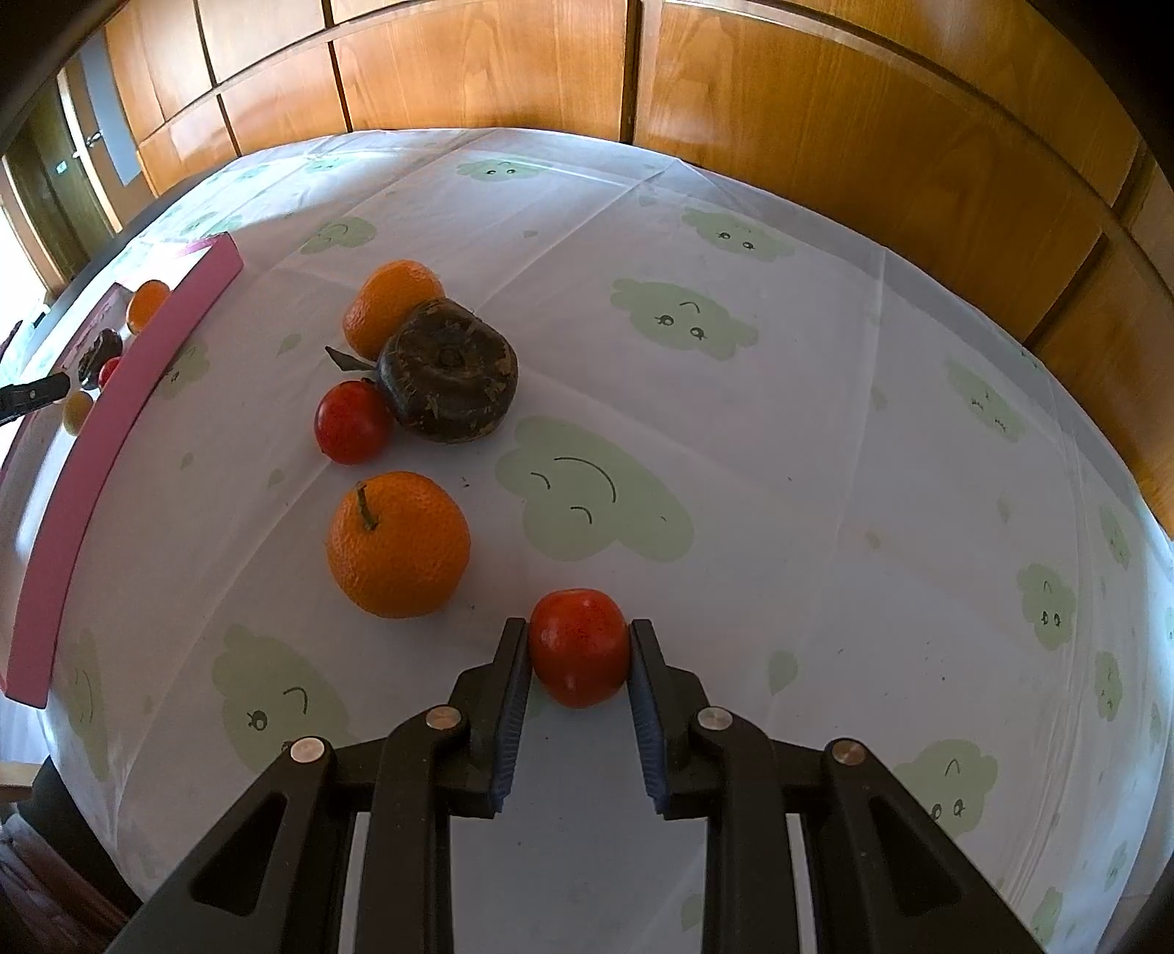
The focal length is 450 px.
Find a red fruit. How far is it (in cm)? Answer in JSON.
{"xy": [580, 646], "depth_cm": 10.4}
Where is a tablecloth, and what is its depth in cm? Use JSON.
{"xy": [734, 441], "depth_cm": 15.4}
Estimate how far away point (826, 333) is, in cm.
18.2
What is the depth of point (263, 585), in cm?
12.3
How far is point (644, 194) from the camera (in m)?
0.229
